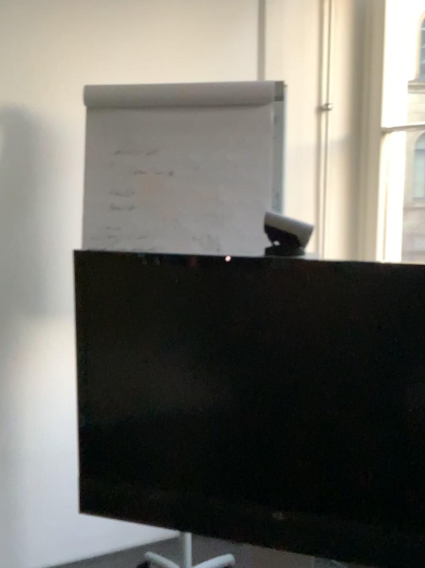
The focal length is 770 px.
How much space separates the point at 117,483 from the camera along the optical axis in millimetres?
2349

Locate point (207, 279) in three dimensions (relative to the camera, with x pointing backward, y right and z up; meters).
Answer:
(-2.18, -0.02, 0.01)

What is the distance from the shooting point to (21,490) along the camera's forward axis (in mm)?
3092

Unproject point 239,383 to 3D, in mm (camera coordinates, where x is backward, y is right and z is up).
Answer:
(-2191, 75, -283)

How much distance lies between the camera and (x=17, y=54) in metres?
2.86

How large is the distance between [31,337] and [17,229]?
43 centimetres

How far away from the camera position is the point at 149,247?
2713mm

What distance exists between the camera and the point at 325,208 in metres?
3.64

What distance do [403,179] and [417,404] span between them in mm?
1994

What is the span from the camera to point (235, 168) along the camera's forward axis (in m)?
2.72

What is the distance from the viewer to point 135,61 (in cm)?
308

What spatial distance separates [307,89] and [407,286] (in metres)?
1.74

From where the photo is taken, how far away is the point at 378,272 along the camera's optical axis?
2.03 metres

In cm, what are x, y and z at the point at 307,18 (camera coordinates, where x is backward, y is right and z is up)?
(-345, 42, 119)

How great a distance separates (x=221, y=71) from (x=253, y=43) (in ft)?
0.68

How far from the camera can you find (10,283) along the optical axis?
9.71 ft
